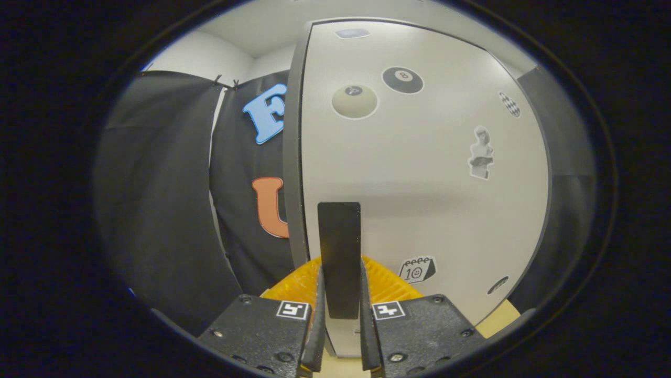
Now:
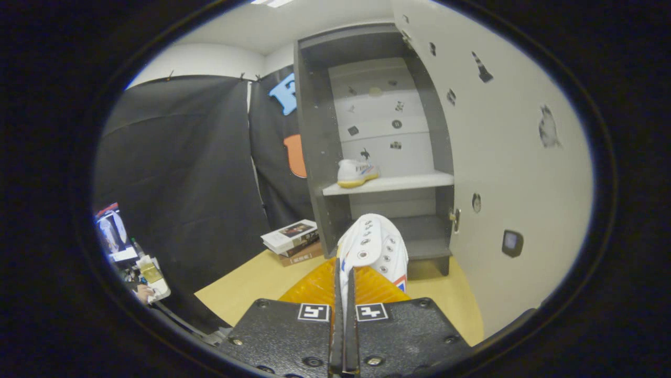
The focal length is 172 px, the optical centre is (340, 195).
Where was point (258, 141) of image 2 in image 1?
[220, 177]
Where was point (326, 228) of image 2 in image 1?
hidden
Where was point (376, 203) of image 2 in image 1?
hidden
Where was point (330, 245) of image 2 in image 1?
hidden
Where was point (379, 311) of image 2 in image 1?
on the gripper
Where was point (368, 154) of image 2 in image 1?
hidden
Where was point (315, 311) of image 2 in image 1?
on the gripper
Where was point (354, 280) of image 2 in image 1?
on the gripper
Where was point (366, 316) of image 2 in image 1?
on the gripper
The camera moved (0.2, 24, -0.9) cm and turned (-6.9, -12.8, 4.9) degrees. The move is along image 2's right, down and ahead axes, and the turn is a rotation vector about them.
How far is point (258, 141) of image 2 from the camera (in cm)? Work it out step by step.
In image 1: (220, 177)
Lens distortion: too large to triangulate
Depth ≈ 104.3 cm
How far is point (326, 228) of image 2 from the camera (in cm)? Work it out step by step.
In image 1: hidden, so can't triangulate
Depth ≈ 45.2 cm
